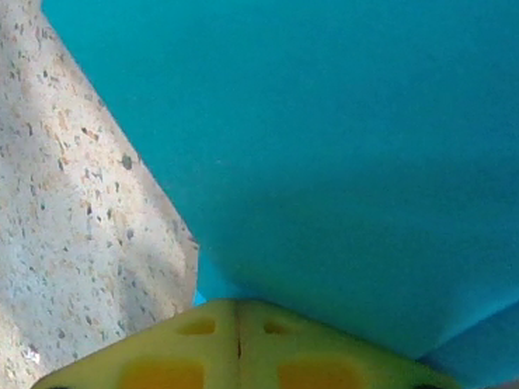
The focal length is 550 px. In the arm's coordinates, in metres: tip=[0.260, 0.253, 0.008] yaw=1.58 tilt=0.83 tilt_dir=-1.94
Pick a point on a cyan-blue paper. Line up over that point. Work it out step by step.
Cyan-blue paper: at (369, 13)
Where the gripper would land: (247, 324)
Gap right in the image ≈ 0.023 m
Gap up in the image ≈ 0.052 m
Image right, in the arm's axes = (cos(yaw), sin(yaw)) = (cos(1.58), sin(1.58)) = (-0.009, 1.000)
Image up, in the arm's axes = (-sin(yaw), cos(yaw)) = (-1.000, -0.009)
Move = gap right · image right + gap up · image up = 0.023 · (-0.009, 1.000) + 0.052 · (-1.000, -0.009) = (-0.052, 0.023) m
Goal = tip + move = (0.260, 0.253) + (-0.052, 0.023) = (0.208, 0.276) m
Length of the move = √((-0.052)² + 0.023²) = 0.057 m
Lined up before the move (within 0.02 m)? 0.057 ≥ 0.02, so no
